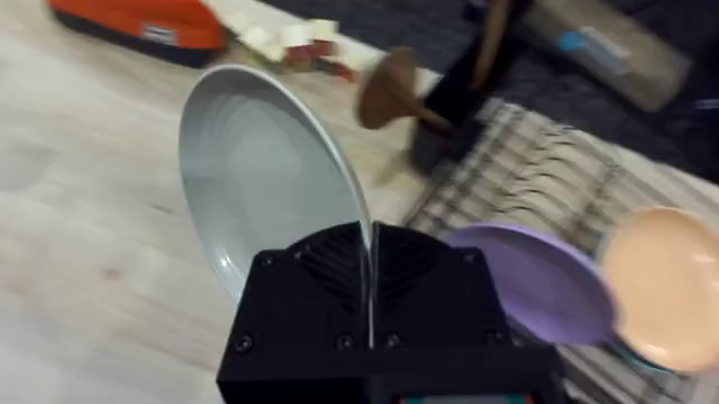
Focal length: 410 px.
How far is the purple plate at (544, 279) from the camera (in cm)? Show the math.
Real size: about 16.0 cm
Edge pixels: (466, 227), (613, 332)
Size in the image = sqrt((613 - 466)^2 + (332 - 227)^2) = 181 px
Depth = focal length * real size / size in the image = 410 * 16.0 / 181 = 36.2 cm
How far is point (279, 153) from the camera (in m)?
0.215
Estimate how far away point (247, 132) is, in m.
0.217
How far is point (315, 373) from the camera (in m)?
0.100
